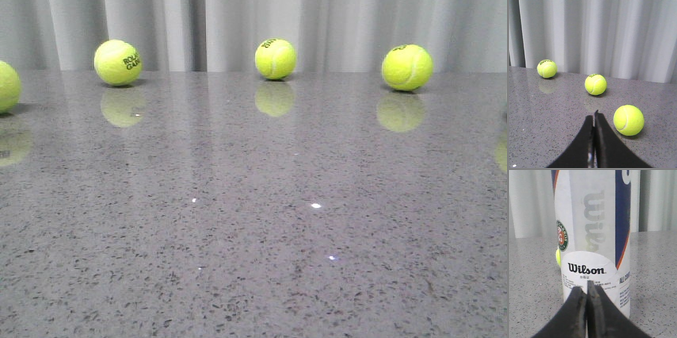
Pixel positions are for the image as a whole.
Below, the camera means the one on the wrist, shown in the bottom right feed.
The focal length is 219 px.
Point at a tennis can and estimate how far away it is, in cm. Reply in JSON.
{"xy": [594, 229], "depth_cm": 19.0}
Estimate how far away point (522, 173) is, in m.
0.610
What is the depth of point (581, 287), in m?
0.209
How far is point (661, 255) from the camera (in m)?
0.468
